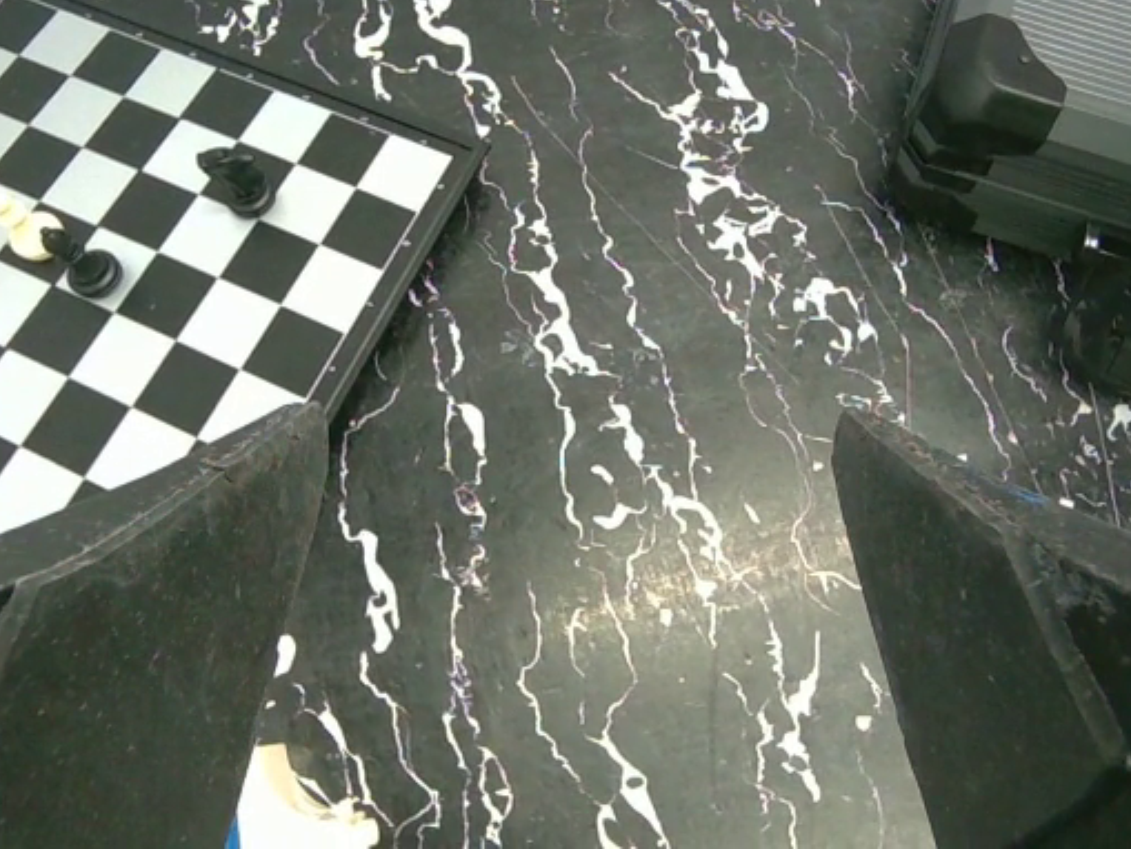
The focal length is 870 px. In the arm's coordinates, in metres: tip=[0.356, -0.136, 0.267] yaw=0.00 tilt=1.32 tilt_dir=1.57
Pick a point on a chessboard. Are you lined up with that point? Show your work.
Chessboard: at (41, 394)
Going straight down, the gripper lands at: (580, 616)
Error right in the image ≈ -0.247 m
Error up in the image ≈ 0.092 m
Image right, in the arm's axes = (cos(yaw), sin(yaw)) = (cos(0.00), sin(0.00)) = (1.000, 0.000)
Image up, in the arm's axes = (-sin(yaw), cos(yaw)) = (0.000, 1.000)
Move = error right × image right + error up × image up = -0.247 × (1.000, 0.000) + 0.092 × (0.000, 1.000) = (-0.247, 0.092) m
New position = tip + move = (0.356, -0.136) + (-0.247, 0.092) = (0.109, -0.044) m
Distance to move = √((-0.247)² + 0.092²) = 0.264 m
Lined up (within 0.02 m)? 0.264 ≥ 0.02, so no
